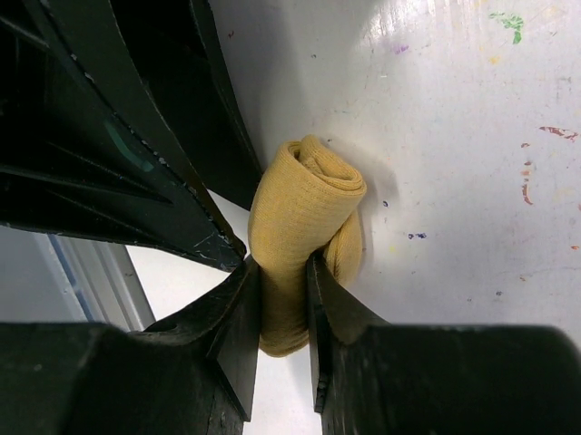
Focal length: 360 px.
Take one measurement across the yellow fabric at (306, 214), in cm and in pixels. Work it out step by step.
Actual span ≈ 7.9 cm
Opposite edges: (297, 349), (312, 135)
Apparent span = √((312 - 297)² + (349 - 135)²) = 215 px
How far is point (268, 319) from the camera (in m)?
0.130
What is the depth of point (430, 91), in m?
0.110
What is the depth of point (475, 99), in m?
0.104
